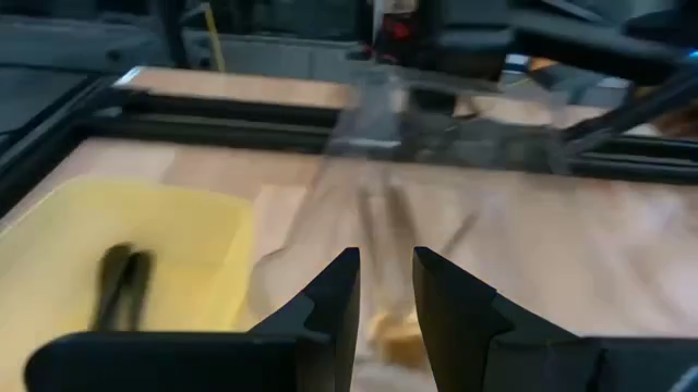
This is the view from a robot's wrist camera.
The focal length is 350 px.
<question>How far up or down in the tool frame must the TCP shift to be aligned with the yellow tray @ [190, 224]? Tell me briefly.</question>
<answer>The gripper should go 4.4 cm down.</answer>
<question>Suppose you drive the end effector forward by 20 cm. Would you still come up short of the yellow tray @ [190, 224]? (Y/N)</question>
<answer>N</answer>
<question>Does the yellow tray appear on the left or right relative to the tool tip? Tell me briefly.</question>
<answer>Left, no doubt.</answer>
